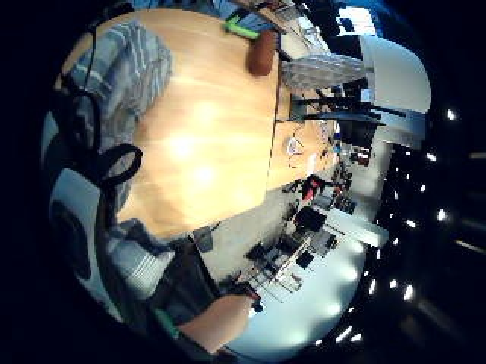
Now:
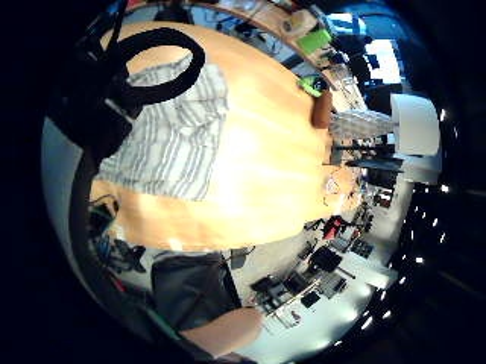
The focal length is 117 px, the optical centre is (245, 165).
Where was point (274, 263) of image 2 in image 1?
[261, 228]
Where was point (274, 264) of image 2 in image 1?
[262, 230]
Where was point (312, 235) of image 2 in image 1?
[292, 197]
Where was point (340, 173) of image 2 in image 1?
[305, 132]
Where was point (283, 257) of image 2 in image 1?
[269, 221]
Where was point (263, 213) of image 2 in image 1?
[198, 180]
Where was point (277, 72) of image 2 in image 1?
[193, 23]
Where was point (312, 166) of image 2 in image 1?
[258, 119]
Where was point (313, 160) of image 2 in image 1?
[259, 112]
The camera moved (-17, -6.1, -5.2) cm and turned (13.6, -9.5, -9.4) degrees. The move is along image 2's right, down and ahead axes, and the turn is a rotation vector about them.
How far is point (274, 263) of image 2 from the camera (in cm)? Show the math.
In image 1: (261, 228)
Lens distortion: too large to triangulate
Estimated depth: about 177.8 cm
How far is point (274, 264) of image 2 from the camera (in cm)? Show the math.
In image 1: (262, 230)
Lens distortion: too large to triangulate
Estimated depth: about 179.0 cm
